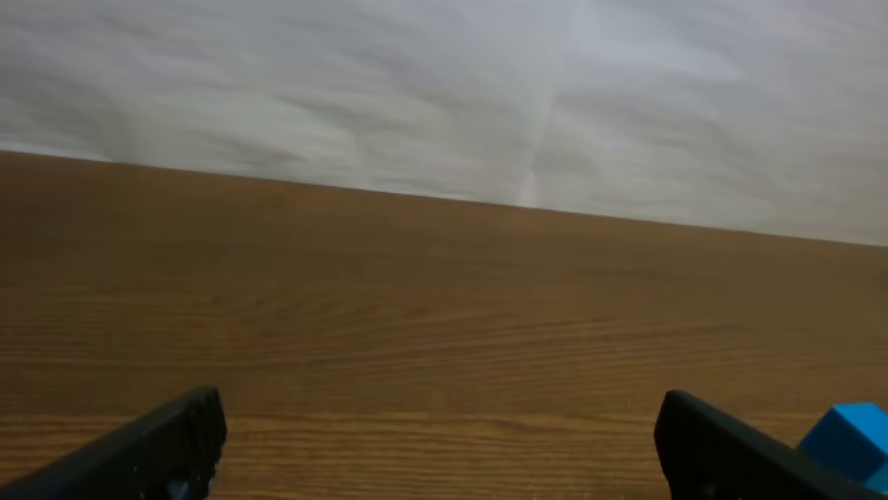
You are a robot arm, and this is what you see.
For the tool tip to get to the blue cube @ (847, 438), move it 193 mm to the right, 99 mm down and 85 mm forward.
